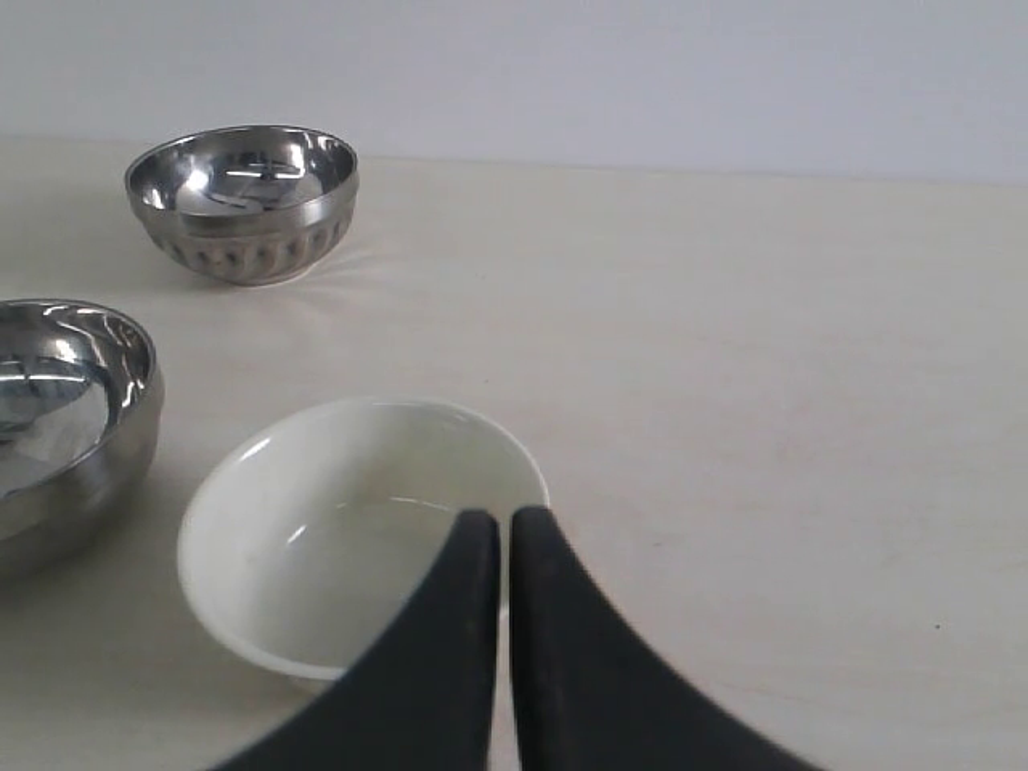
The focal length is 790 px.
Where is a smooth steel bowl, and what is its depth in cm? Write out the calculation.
Position in the image: (65, 418)
Opposite edges: (82, 301), (82, 546)
Span in pixels = 546 - 301 = 245 px
True span: about 10.8 cm
Depth = focal length * true span / span in pixels = 790 * 10.8 / 245 = 34.8 cm
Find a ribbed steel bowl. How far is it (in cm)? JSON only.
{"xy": [246, 199], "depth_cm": 53.3}
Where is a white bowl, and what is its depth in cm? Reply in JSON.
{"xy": [362, 532], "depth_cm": 34.4}
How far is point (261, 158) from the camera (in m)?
0.543
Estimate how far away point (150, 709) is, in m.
0.279
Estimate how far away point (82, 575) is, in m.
0.324
